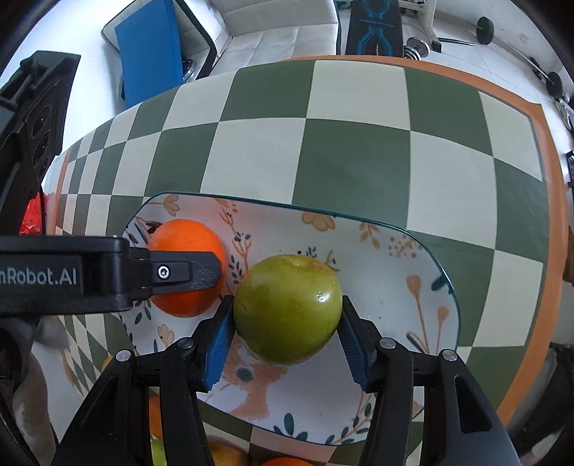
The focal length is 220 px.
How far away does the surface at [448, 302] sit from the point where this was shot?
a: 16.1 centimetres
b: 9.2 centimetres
b
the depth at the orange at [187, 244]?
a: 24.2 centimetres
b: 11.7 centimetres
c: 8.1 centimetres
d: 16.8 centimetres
b
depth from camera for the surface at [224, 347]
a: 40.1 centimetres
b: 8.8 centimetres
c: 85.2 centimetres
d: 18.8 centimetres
b
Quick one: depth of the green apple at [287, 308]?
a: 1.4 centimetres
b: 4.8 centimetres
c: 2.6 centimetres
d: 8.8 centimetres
d
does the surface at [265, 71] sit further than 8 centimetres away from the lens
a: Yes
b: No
a
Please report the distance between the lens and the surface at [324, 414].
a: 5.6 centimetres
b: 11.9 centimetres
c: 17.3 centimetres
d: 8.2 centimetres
b
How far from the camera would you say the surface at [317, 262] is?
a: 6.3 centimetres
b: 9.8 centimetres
b
